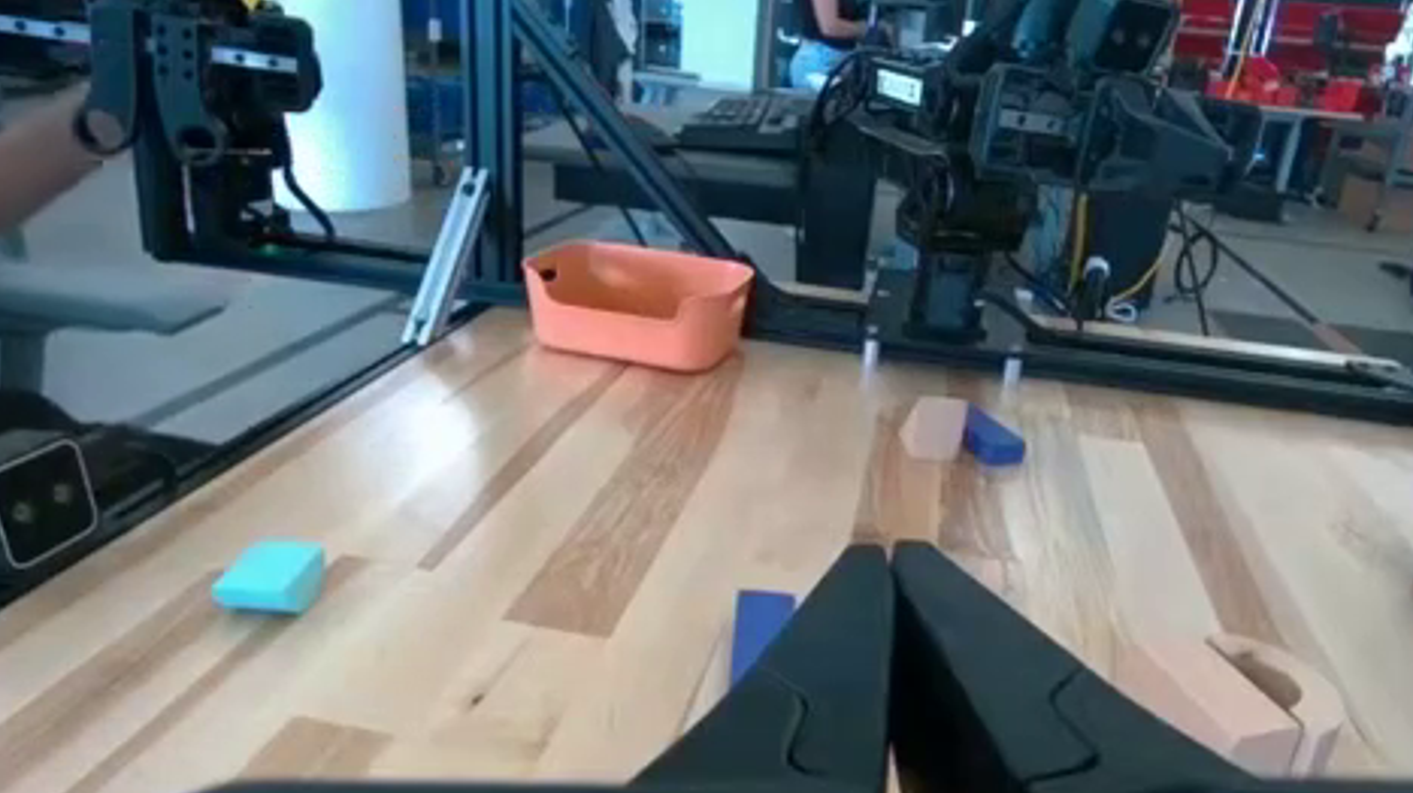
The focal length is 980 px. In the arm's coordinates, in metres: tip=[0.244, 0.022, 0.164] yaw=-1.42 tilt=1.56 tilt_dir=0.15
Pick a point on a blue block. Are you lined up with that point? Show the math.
Blue block: at (273, 579)
Spot straight below the gripper: below the image
Gap right in the image ≈ -0.205 m
Gap up in the image ≈ 0.250 m
Image right, in the arm's axes = (cos(yaw), sin(yaw)) = (cos(-1.42), sin(-1.42)) = (0.150, -0.989)
Image up, in the arm's axes = (-sin(yaw), cos(yaw)) = (0.989, 0.150)
Move = gap right × image right + gap up × image up = -0.205 × (0.150, -0.989) + 0.250 × (0.989, 0.150) = (0.216, 0.240) m
Target = tip + move = (0.244, 0.022) + (0.216, 0.240) = (0.460, 0.262) m
Length of the move = √(0.216² + 0.240²) = 0.323 m
Lined up (within 0.02 m)? 0.323 ≥ 0.02, so no
